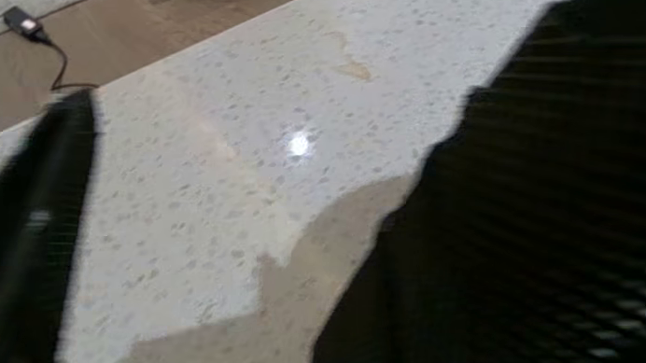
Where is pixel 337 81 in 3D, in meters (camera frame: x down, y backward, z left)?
(-0.046, -0.278, -0.006)

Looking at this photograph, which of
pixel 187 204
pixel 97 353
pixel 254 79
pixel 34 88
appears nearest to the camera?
pixel 97 353

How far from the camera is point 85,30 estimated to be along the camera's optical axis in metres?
1.428

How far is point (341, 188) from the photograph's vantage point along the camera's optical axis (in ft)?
0.803

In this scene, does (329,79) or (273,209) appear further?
(329,79)

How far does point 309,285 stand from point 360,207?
0.129 feet

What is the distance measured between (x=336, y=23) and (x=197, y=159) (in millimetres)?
108

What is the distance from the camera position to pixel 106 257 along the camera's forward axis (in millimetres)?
213

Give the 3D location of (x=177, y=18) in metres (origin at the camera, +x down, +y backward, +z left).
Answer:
(-0.418, -1.484, 0.372)

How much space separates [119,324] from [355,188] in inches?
4.07

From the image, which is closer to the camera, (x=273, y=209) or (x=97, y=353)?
(x=97, y=353)

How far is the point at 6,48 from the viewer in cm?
136.2

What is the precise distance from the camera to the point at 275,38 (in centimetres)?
29.1

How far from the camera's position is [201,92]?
0.265m

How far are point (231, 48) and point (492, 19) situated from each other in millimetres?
133

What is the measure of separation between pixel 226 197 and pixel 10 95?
1.267 metres

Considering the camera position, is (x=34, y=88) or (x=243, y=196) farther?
(x=34, y=88)

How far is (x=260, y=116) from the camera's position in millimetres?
262

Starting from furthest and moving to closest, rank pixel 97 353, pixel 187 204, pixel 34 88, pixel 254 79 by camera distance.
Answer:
pixel 34 88 > pixel 254 79 > pixel 187 204 > pixel 97 353

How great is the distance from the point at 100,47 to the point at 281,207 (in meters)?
1.325

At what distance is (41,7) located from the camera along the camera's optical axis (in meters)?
1.452

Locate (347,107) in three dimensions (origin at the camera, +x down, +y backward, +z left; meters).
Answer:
(-0.033, -0.270, -0.010)

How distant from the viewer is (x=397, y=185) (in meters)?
0.249
